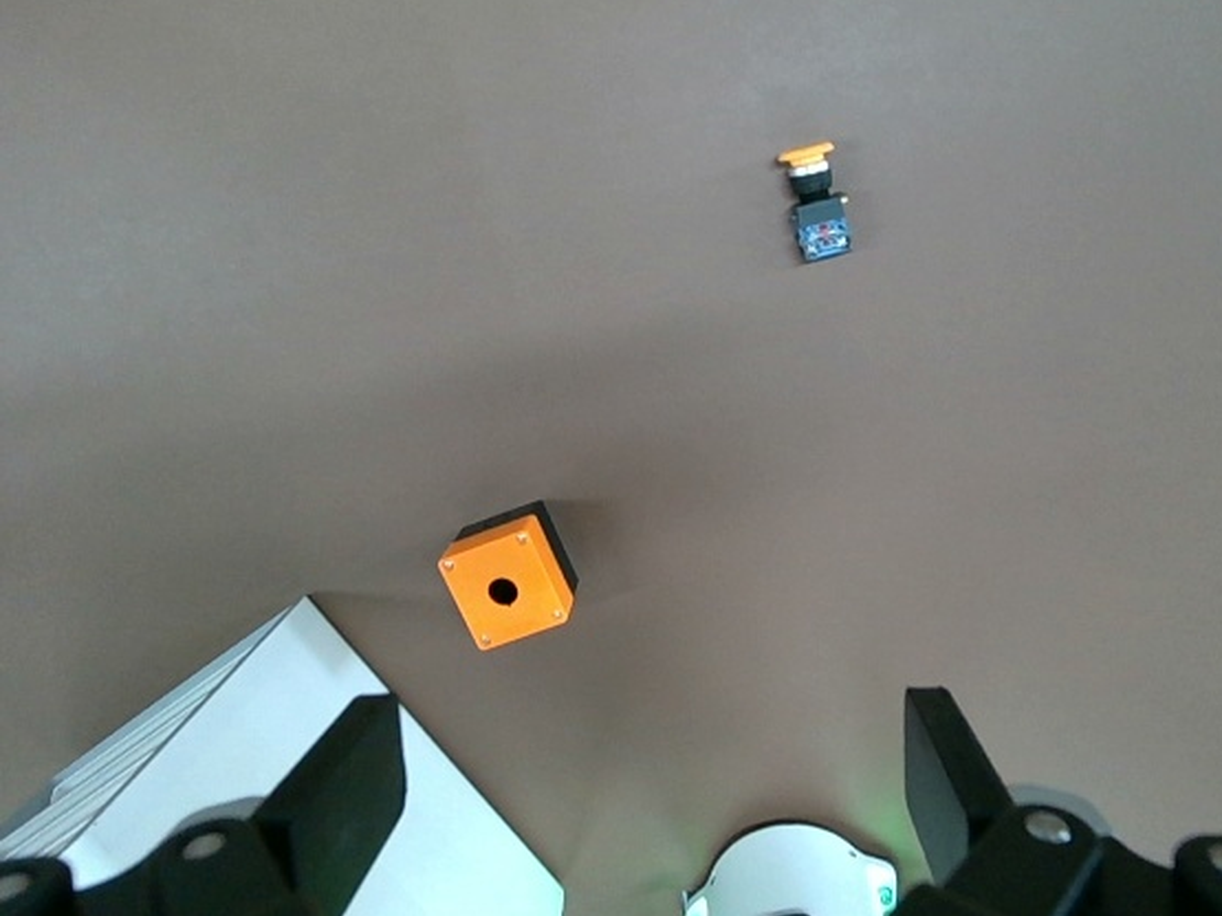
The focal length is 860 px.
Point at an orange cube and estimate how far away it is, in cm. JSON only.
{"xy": [511, 575], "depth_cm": 61.5}
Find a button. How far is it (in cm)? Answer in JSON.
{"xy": [813, 190], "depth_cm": 60.1}
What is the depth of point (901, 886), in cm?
76.3
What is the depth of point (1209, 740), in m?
0.73
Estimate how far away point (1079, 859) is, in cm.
9.8
